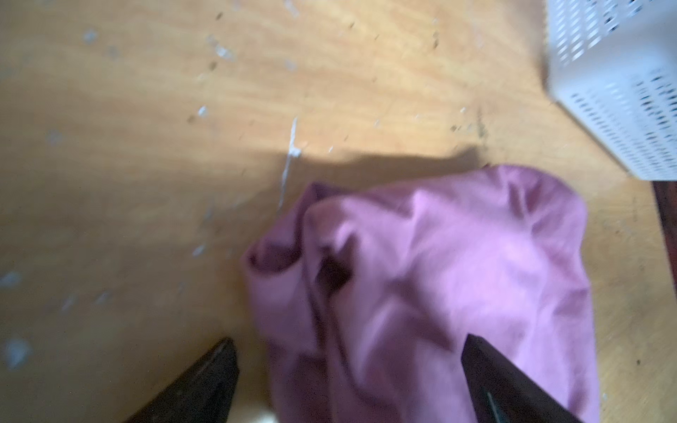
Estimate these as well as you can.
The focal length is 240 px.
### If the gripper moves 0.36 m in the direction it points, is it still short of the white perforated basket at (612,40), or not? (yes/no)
No.

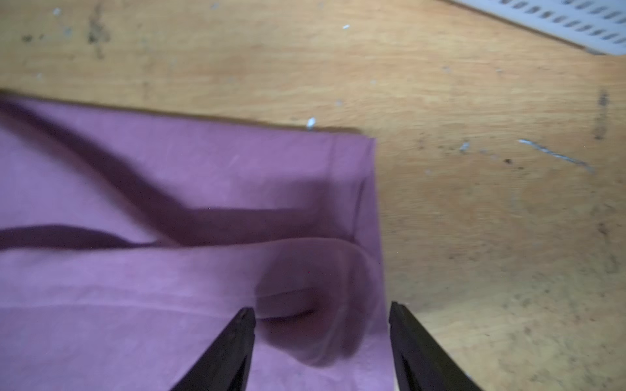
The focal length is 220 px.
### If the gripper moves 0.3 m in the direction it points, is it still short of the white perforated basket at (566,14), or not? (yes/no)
No.

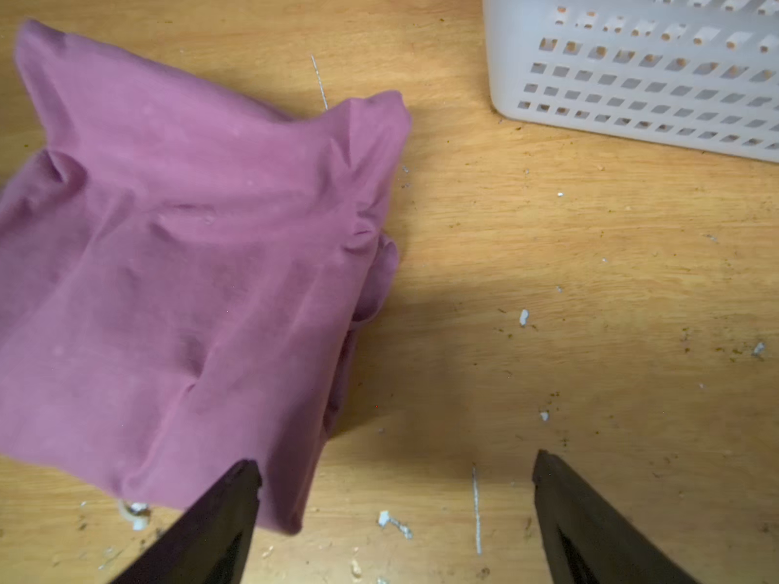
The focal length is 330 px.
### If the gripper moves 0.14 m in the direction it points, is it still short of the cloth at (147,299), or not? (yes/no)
No.

